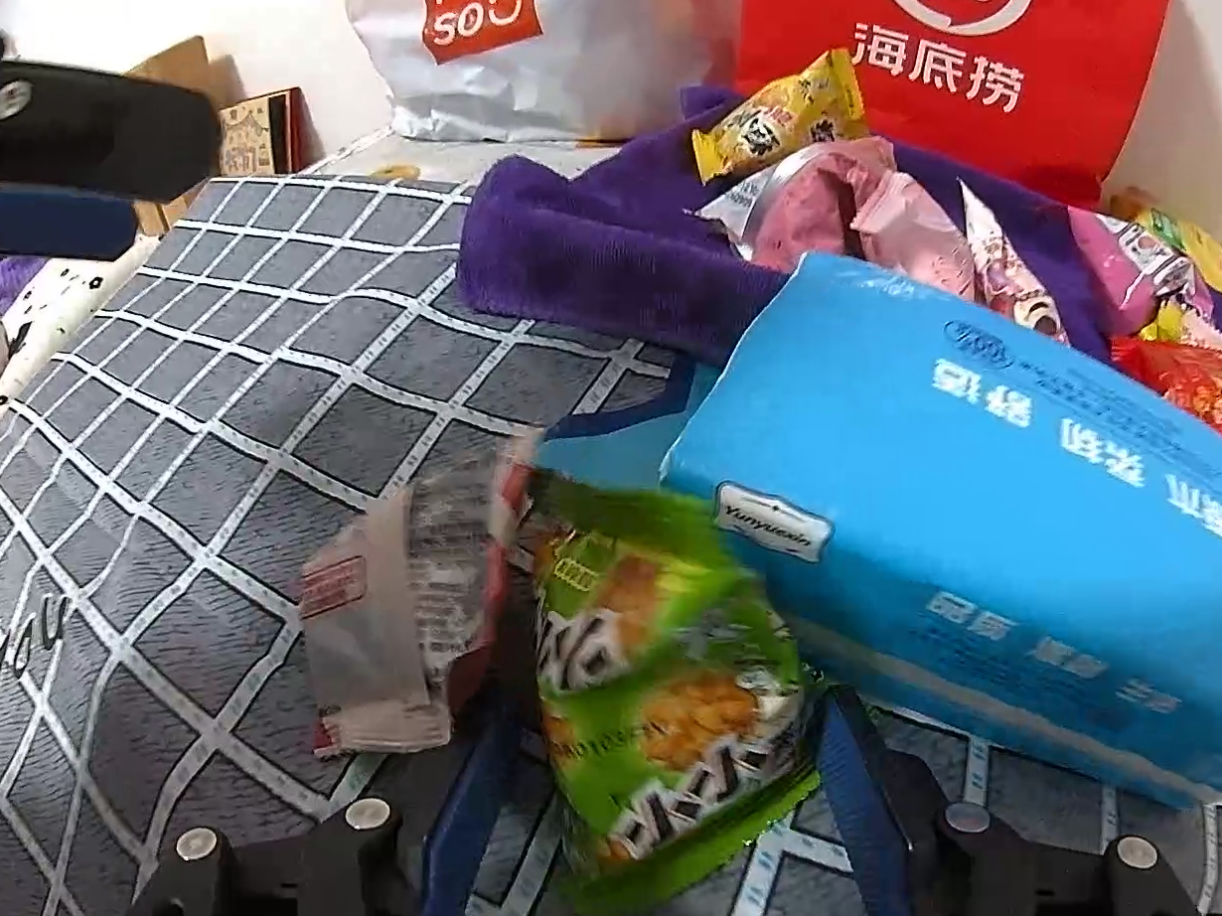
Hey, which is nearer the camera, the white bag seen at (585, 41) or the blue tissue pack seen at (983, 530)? the blue tissue pack
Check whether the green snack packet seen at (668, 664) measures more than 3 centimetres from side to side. yes
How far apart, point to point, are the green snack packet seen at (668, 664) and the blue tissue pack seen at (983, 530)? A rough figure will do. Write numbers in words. six centimetres
